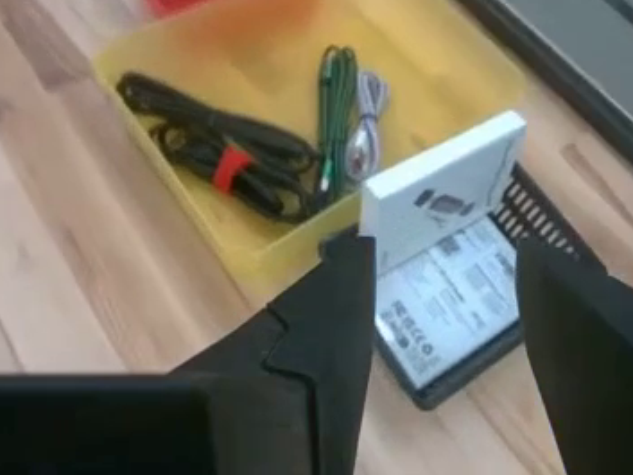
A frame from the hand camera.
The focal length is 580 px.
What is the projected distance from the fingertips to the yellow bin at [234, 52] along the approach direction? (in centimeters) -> 37.9 centimeters
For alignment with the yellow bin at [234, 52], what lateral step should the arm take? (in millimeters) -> left by 142 millimeters
